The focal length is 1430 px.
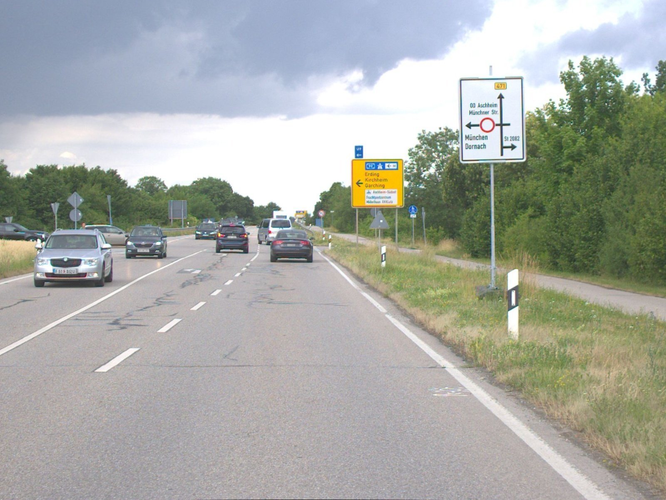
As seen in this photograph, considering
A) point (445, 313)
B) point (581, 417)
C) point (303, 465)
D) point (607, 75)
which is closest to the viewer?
point (303, 465)

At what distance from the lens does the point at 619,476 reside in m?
8.78

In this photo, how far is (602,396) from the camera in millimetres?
11279

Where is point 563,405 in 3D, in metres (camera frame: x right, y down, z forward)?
(1.90, 1.27, 11.81)

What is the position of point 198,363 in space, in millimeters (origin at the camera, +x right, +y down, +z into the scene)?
(-1505, 1266, 15954)

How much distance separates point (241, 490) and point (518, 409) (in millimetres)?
4321

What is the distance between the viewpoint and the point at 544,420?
37.3ft

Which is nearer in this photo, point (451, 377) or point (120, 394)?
point (120, 394)

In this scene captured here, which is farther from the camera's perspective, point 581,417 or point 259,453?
point 581,417

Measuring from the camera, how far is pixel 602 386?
1219 cm

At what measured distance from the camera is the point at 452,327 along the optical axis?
20976 millimetres

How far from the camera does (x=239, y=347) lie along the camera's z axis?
59.4ft

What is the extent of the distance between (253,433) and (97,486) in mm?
2344

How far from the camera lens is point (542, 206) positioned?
64.9 meters

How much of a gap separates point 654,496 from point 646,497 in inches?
2.1

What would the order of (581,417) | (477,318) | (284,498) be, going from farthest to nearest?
(477,318), (581,417), (284,498)

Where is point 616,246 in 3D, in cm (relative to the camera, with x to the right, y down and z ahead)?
(883, -10, 4465)

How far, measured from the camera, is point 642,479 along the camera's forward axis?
856 cm

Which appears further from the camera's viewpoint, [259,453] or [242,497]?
[259,453]

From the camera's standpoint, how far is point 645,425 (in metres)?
10.1

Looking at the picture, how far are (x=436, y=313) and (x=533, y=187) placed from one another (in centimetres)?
4211

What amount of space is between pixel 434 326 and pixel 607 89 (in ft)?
116

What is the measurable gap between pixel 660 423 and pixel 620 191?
122 ft
